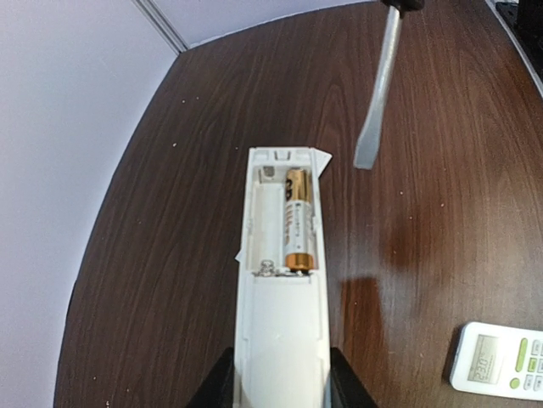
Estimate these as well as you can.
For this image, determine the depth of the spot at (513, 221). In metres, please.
Close to 0.201 m.

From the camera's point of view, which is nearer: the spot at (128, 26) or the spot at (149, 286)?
The nearer one is the spot at (149, 286).

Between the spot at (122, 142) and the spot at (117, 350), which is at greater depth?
The spot at (122, 142) is farther.

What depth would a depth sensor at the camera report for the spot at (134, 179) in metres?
It's roughly 0.455 m from the lens.

